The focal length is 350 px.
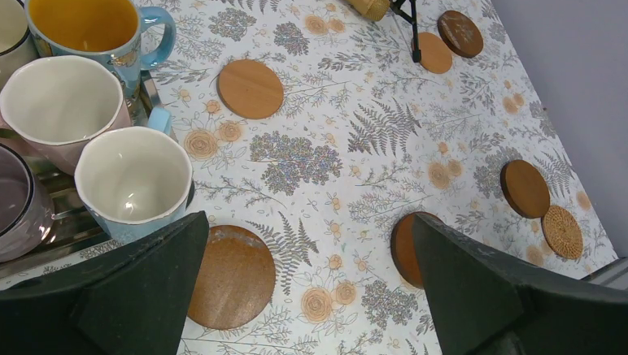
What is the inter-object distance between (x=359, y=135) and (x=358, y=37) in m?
0.189

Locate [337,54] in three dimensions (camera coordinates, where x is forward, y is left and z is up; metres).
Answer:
(0.564, -0.039, 0.198)

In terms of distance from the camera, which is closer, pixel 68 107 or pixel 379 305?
pixel 68 107

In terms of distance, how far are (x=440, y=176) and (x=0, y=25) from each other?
0.573 m

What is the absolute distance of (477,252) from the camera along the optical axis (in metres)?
0.099

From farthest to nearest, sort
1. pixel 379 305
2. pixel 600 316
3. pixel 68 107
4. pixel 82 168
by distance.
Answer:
pixel 379 305
pixel 68 107
pixel 82 168
pixel 600 316

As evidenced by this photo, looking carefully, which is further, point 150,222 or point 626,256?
point 626,256

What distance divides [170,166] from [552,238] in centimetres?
64.5

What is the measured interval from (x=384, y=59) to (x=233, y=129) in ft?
1.015

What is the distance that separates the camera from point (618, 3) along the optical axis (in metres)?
0.642

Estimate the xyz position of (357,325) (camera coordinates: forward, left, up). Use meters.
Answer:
(0.425, -0.053, -0.180)

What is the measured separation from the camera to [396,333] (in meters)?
0.441

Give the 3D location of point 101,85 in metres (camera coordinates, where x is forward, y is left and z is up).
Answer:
(0.306, 0.188, 0.081)

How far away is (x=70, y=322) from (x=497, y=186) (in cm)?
65.5

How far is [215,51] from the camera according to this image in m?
0.476

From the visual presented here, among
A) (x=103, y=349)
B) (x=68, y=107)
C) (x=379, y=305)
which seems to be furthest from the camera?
(x=379, y=305)

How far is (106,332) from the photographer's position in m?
0.077

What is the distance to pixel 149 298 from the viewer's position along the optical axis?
0.317 ft

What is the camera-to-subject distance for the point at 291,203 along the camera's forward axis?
44.5cm

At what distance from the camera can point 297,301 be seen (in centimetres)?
40.6

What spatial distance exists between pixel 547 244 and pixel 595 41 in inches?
16.51

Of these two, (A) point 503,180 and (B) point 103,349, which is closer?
(B) point 103,349

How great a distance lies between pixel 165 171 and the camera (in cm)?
29.9
